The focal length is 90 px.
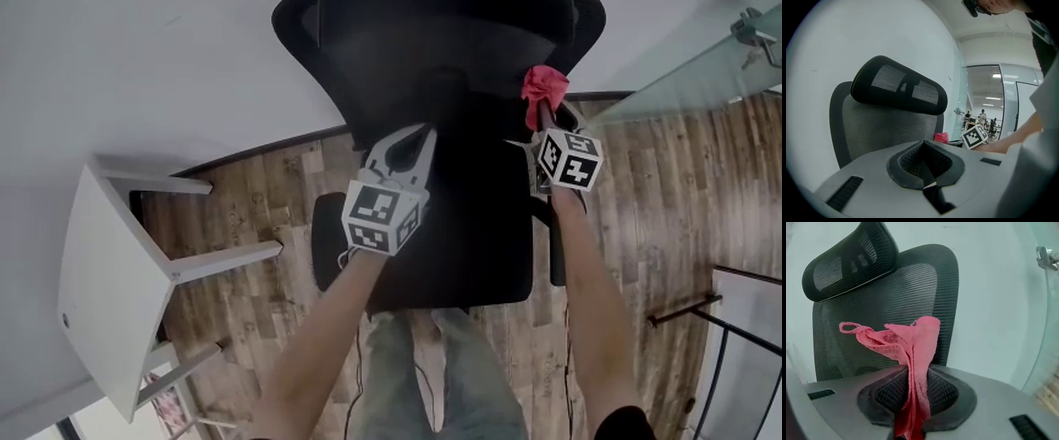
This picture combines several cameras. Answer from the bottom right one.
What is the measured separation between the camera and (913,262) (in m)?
0.157

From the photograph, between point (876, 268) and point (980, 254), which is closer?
point (876, 268)

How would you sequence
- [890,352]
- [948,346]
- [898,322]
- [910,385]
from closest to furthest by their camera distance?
[910,385] < [890,352] < [948,346] < [898,322]

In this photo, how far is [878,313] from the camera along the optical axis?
177 mm

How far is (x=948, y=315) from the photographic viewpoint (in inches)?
5.50

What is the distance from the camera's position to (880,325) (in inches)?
7.21

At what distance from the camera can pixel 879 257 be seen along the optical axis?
0.345ft

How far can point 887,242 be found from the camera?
8.2 cm

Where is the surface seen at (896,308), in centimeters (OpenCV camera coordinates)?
(-5.2, -4.4, 16.9)

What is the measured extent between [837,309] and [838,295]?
4.6cm

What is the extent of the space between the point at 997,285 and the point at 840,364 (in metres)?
0.580

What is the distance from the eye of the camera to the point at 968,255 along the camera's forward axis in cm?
22.7

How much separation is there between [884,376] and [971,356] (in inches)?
11.69

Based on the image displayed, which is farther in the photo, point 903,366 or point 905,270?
point 905,270

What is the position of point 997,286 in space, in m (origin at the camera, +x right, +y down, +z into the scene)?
(0.275, -0.151, 0.247)

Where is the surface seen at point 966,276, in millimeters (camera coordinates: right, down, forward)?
(148, -175, 248)

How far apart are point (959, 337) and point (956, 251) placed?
29.3 cm

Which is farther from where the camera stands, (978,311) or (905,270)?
(978,311)

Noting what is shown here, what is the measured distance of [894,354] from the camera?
11.6cm

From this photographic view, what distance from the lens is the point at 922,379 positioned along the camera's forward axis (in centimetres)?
9.6

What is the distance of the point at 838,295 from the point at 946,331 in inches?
11.87

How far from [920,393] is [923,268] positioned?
0.199 metres

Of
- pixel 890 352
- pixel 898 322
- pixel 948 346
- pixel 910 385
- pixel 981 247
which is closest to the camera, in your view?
pixel 910 385
